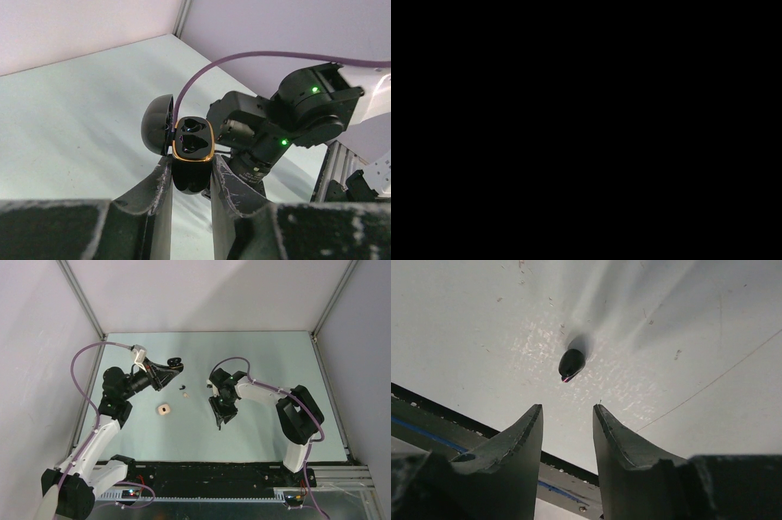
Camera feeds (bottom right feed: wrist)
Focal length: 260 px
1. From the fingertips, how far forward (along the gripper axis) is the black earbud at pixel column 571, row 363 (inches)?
1.0 inches.
